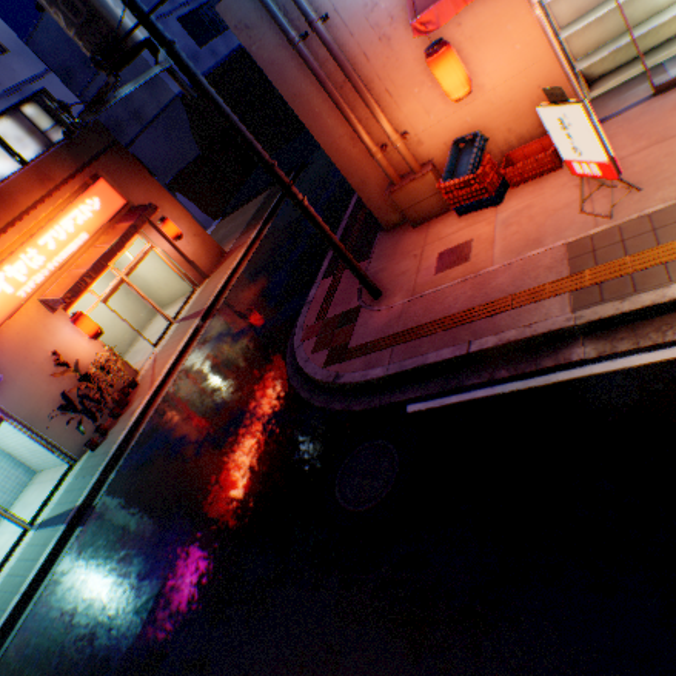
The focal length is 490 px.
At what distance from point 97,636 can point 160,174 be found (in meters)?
21.4

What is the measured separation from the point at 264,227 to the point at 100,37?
44.9ft

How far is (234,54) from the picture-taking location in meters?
24.8

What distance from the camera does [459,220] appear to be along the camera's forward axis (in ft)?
31.0

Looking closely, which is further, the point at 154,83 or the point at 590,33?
the point at 154,83

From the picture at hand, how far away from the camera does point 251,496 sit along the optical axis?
26.6ft

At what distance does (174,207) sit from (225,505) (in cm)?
1341

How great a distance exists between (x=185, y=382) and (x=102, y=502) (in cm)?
346

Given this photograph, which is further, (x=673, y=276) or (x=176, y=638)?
(x=176, y=638)

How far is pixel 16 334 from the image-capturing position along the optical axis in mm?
13259

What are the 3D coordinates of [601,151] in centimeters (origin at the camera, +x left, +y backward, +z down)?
(-336, -631, -241)

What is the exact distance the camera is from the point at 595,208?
720cm

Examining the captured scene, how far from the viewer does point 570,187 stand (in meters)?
7.93

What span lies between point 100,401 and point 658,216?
1348cm

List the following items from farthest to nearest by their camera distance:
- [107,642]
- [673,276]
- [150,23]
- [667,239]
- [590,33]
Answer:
[590,33]
[107,642]
[150,23]
[667,239]
[673,276]

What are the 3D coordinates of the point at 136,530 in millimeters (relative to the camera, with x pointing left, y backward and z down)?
(3933, -9707, 3681)

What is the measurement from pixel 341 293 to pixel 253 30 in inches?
212

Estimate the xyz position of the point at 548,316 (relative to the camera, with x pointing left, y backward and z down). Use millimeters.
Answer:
(-2647, -6371, -306)

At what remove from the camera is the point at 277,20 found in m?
8.09

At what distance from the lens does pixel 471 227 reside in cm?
901

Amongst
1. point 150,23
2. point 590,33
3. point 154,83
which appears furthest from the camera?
point 154,83

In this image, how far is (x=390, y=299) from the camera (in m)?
9.10

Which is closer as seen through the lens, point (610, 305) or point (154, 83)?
point (610, 305)
